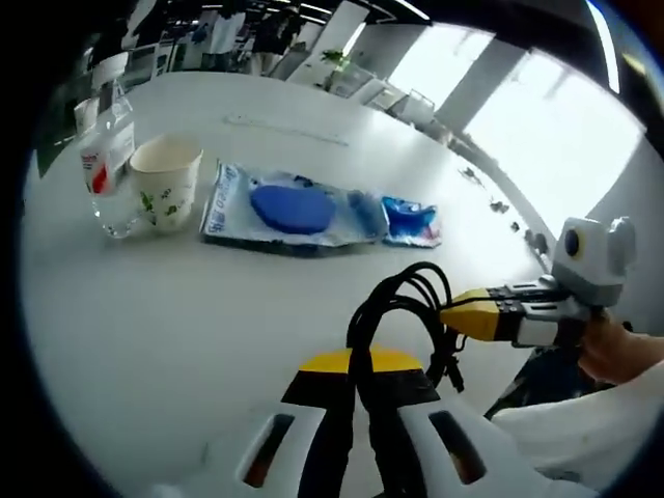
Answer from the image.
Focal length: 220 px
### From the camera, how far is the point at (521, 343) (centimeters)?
12.0 cm.

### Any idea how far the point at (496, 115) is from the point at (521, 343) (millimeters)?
2835 mm.

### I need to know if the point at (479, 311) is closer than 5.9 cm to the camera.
No.

